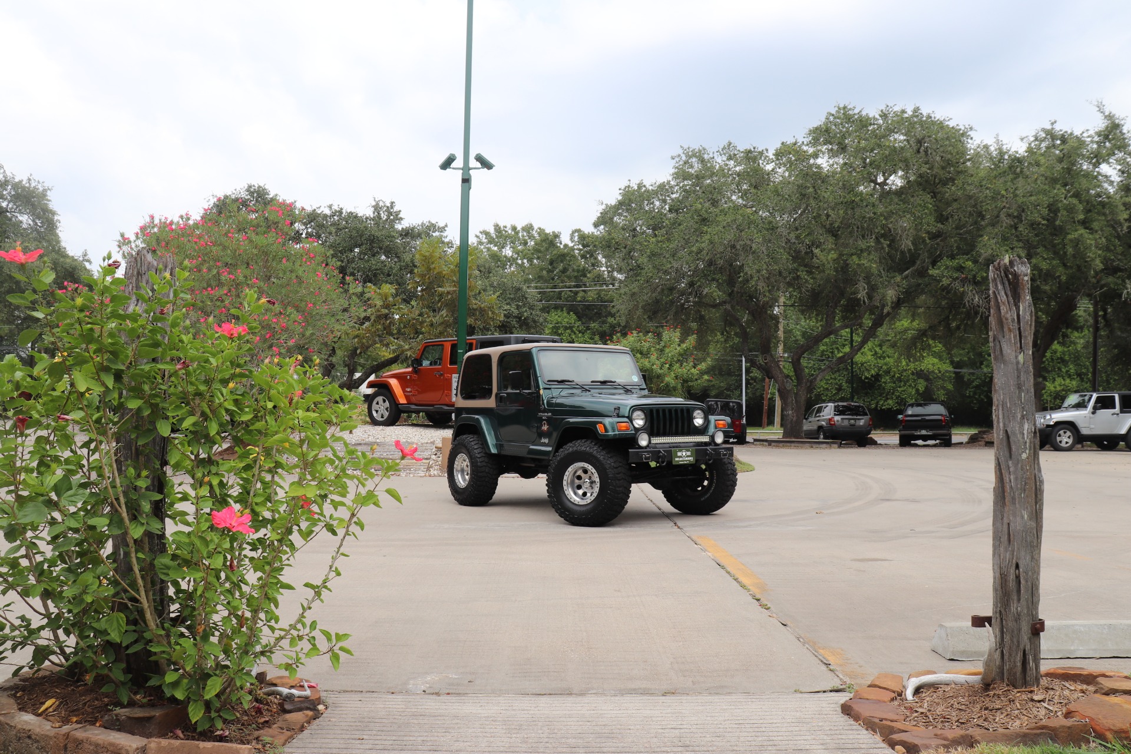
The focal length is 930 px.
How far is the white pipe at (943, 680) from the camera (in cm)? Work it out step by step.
Opposite edges: (904, 693), (980, 675)
Physical size ≈ 33.8 cm
Size in the image = √((980 - 904)² + (693 - 675)²) = 78 px
Distance from the camera = focal length × physical size / size in the image = 930 × 33.8 / 78 = 403.0 cm
